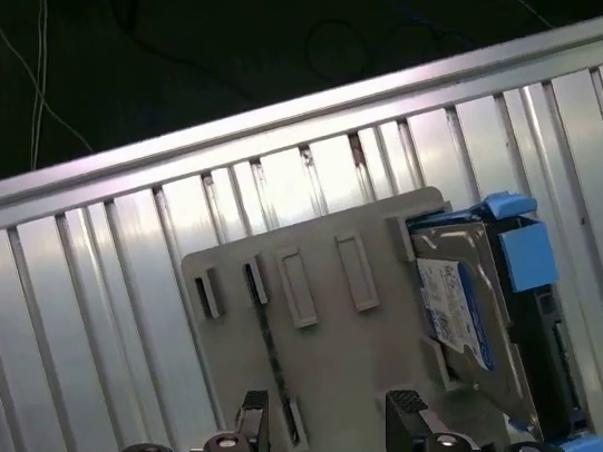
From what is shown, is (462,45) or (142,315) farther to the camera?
(462,45)

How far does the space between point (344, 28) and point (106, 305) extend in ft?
3.569

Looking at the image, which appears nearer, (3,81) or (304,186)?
(304,186)

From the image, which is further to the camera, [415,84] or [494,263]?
[415,84]

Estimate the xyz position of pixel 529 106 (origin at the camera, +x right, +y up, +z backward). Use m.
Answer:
(0.182, 0.095, -0.353)

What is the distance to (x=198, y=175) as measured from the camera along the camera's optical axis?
0.349 m

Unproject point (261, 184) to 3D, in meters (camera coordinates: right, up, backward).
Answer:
(-0.032, 0.033, -0.353)

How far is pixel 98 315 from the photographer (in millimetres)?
344

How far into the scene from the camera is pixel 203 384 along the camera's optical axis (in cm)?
34.1

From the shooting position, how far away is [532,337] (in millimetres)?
191

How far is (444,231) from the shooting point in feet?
0.798

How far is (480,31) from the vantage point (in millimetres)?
1215

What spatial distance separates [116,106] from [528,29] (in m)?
1.148

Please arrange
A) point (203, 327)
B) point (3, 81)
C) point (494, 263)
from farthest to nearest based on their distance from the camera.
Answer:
1. point (3, 81)
2. point (203, 327)
3. point (494, 263)

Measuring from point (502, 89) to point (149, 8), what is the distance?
114.4cm

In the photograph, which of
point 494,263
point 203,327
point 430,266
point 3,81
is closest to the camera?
point 494,263

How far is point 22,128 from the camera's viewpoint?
120.5 cm

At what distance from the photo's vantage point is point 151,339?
1.130 feet

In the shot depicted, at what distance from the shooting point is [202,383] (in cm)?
34.1

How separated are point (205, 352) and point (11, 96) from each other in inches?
47.99

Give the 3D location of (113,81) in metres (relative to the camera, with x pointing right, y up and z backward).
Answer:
(-0.514, 0.394, -1.211)

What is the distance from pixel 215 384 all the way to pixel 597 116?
0.368 meters

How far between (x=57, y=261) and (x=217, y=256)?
0.423 ft
